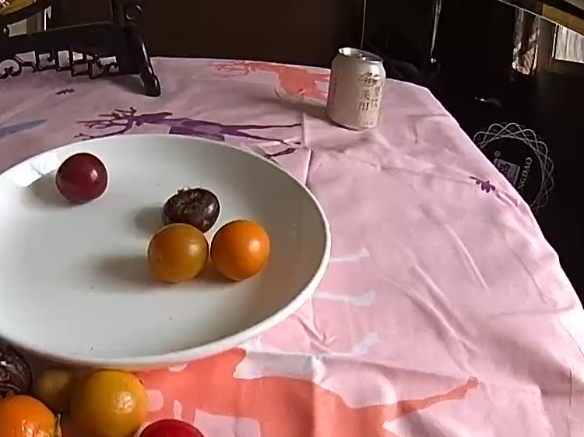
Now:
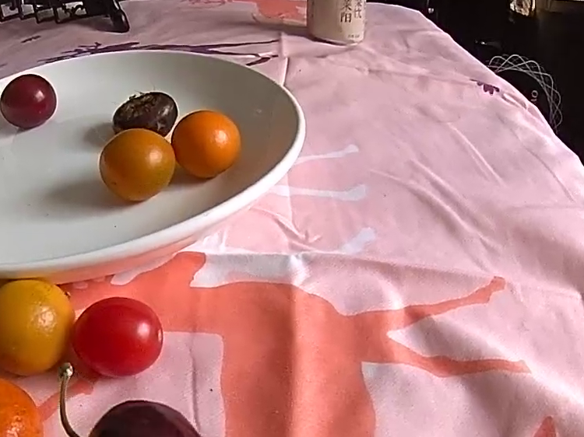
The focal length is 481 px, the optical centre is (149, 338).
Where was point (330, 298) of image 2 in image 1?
[341, 394]
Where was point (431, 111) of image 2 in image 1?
[433, 212]
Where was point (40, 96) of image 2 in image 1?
[95, 175]
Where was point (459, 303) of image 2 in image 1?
[440, 399]
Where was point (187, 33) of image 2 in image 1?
[216, 108]
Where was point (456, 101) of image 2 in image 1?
[456, 201]
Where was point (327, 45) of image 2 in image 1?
[344, 131]
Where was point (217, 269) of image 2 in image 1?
[254, 363]
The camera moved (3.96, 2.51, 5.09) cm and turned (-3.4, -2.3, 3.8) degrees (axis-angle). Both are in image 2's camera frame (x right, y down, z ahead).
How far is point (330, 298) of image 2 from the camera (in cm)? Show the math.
Match in image 1: (341, 394)
Lens distortion: too large to triangulate
Depth ≈ 19.0 cm
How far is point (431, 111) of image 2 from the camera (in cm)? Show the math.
Match in image 1: (433, 212)
Lens distortion: too large to triangulate
Depth ≈ 28.9 cm
